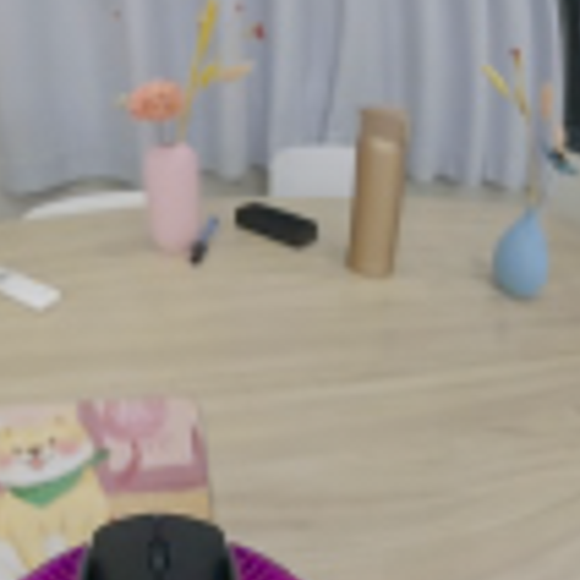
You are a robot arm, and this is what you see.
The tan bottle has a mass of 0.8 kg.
Estimate how far from the lens the spot at pixel column 320, row 134 is.
126.4 centimeters
Judge whether the spot near column 57, row 456 lies more than 20 centimeters away from the camera.
yes
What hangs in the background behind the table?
Pale curtains
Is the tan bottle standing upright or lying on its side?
Standing upright
Estimate the camera's range to the blue vase near column 522, row 254.
58.7 centimeters
So how far away from us is the tan bottle near column 380, row 194 in this picture?
56.9 centimeters
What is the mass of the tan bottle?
0.8 kg
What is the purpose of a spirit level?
A spirit level is used to check whether a surface is horizontal or vertical.
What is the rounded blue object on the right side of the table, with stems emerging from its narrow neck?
A vase
